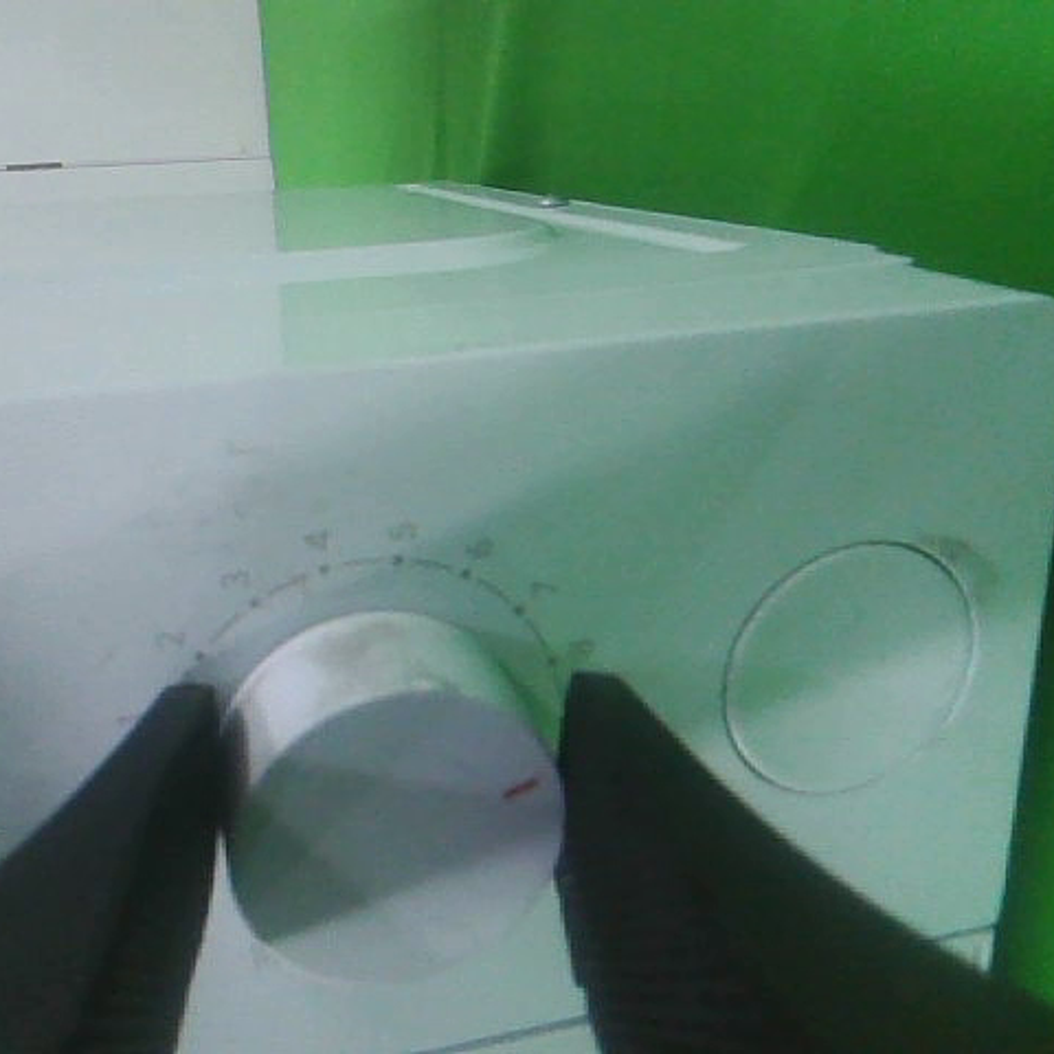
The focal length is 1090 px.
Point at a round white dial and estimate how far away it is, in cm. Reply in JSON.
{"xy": [378, 813], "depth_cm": 11.0}
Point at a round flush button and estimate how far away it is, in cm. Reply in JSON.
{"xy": [850, 668], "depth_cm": 13.4}
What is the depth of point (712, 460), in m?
0.124
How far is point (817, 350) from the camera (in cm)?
12.4
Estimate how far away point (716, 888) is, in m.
0.081
